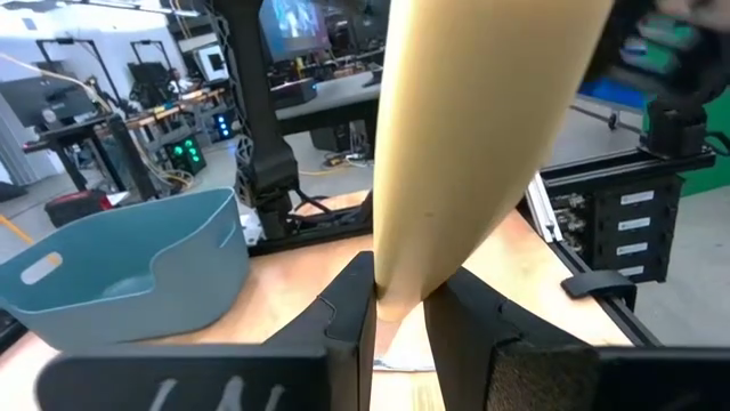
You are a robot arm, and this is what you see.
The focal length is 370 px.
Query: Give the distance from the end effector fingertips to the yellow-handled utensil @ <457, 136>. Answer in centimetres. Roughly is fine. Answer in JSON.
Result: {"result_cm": 6}
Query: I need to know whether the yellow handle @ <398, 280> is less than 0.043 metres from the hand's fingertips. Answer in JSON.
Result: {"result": true}
